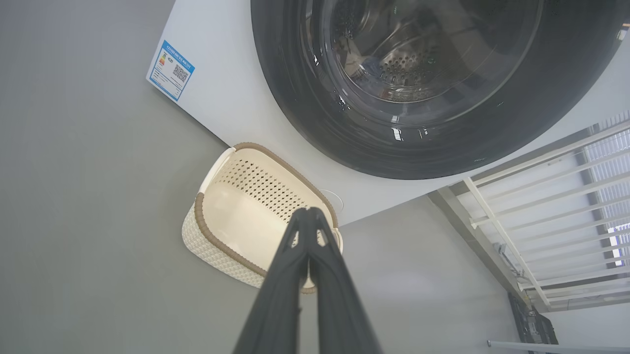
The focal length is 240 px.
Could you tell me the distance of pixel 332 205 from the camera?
644 mm

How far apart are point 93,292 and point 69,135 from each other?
26.7 centimetres

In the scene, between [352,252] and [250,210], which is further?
[352,252]

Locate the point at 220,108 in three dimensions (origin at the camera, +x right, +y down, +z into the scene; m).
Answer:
(-0.197, -0.169, 0.501)

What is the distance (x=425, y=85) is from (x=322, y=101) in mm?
182

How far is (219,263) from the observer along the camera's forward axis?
0.40m

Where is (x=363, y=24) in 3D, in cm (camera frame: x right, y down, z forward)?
(8.0, -27.1, 38.7)

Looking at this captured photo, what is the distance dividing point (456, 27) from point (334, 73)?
193mm

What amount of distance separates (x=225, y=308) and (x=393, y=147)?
45.0 centimetres

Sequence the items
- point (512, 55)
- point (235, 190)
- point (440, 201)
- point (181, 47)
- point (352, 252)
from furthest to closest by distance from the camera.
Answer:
point (440, 201), point (352, 252), point (235, 190), point (181, 47), point (512, 55)

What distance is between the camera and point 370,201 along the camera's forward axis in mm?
614

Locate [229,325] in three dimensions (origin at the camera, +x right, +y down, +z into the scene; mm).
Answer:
(-163, 262, 456)

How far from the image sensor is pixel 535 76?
1.063 feet

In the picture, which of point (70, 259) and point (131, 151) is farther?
point (131, 151)

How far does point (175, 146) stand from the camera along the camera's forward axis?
0.53 metres

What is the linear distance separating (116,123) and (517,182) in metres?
2.08

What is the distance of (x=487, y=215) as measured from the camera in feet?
5.82

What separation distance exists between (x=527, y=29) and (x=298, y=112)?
0.35 meters

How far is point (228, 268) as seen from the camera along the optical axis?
1.308ft

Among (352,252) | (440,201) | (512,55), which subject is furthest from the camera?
(440,201)

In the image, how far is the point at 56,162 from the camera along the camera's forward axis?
36.5cm

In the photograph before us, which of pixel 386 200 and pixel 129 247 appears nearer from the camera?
pixel 129 247

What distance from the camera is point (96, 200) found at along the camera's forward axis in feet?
1.27
